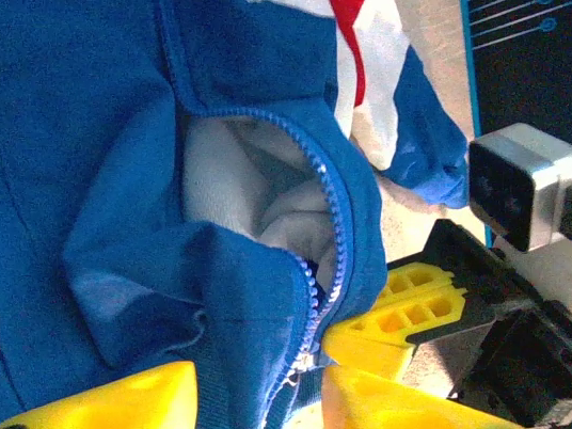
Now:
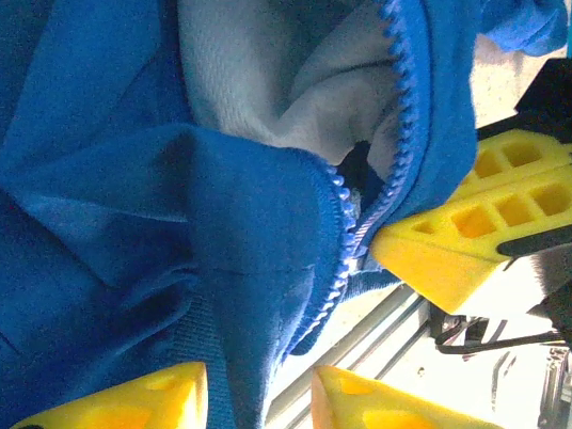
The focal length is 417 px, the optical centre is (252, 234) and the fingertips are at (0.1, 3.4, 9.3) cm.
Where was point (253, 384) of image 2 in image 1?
[248, 409]
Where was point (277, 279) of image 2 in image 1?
[267, 325]
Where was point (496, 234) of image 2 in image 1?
[405, 329]
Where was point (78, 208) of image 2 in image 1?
[112, 288]
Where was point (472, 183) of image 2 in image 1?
[388, 296]
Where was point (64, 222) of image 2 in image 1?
[95, 302]
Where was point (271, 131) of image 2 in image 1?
[258, 239]
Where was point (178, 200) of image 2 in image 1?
[193, 279]
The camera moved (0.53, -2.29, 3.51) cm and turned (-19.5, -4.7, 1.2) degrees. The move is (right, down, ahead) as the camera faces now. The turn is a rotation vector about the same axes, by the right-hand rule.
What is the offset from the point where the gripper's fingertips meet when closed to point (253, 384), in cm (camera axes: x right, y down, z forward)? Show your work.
In image 1: (248, 409)
Lens distortion: small
With the camera's turn undone = (248, 409) rotated by (19.5, 4.7, -1.2) degrees = (284, 258)
Parallax in y = 258 − 384 = -126 px
Pixels from centre = 258 − 234 = 24 px
Depth = (focal length × move down − pixels from centre × move ahead) ÷ parallax = (417 × (-2.29) − 24 × 3.51) ÷ (-126) = (-954.93 − 84.24) ÷ (-126) = -1039.17 ÷ (-126) = 8.2 cm
Right of the camera = (x − centre x) × depth ÷ focal length = (253 − 252) × 8.2 ÷ 417 = 0.0 cm
Down from the camera = (y − centre y) × depth ÷ focal length = (384 − 234) × 8.2 ÷ 417 = 2.9 cm
From the fingertips = (right, down, depth) − fingertips = (0.0, 2.9, 8.2) − (0.1, 3.4, 9.3) = (-0.1, -0.5, -1.1) cm
Between the fingers? yes
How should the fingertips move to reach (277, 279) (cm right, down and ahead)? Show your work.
In image 1: (267, 325)
Lens distortion: small
With the camera's turn undone = (267, 325) rotated by (19.5, 4.7, -1.2) degrees = (302, 181)
Parallax in y = 181 − 279 = -98 px
Pixels from centre = 181 − 234 = -53 px
Depth = (focal length × move down − pixels from centre × move ahead) ÷ parallax = (417 × (-2.29) − (-53) × 3.51) ÷ (-98) = (-954.93 − (-186.03)) ÷ (-98) = -768.9 ÷ (-98) = 7.8 cm
Right of the camera = (x − centre x) × depth ÷ focal length = (277 − 252) × 7.8 ÷ 417 = 0.5 cm
Down from the camera = (y − centre y) × depth ÷ focal length = (279 − 234) × 7.8 ÷ 417 = 0.8 cm
From the fingertips = (right, down, depth) − fingertips = (0.5, 0.8, 7.8) − (0.1, 3.4, 9.3) = (0.4, -2.6, -1.5) cm
Between the fingers? no
